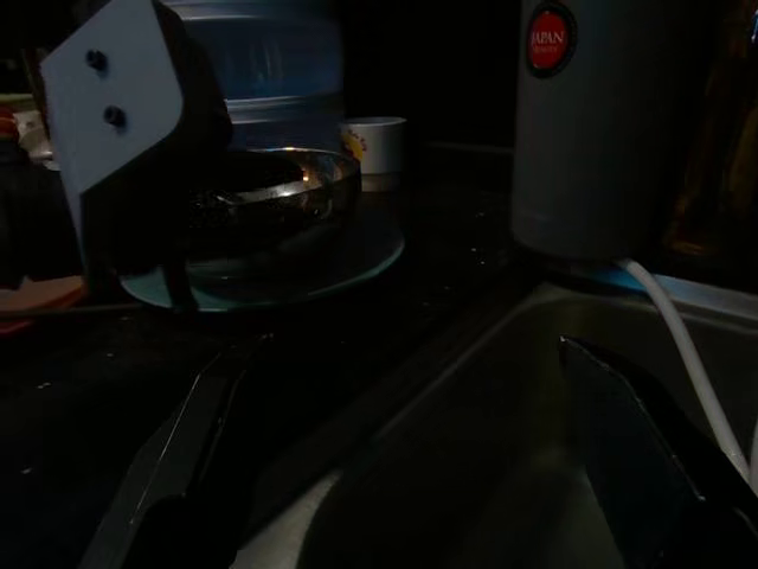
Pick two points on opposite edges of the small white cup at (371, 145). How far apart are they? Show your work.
Physical size ≈ 7.3 cm
Edges: (342, 145), (403, 145)
Size in pixels = 403 - 342 = 61 px
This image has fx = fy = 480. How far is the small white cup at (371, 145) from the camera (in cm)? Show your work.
Distance = focal length * physical size / size in pixels = 480 * 7.3 / 61 = 57.4 cm
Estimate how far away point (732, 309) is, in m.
0.346
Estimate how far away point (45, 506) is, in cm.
18.4
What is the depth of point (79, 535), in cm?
17.2
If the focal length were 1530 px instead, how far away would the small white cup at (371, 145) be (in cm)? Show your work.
Distance = focal length * physical size / size in pixels = 1530 * 7.3 / 61 = 183.1 cm
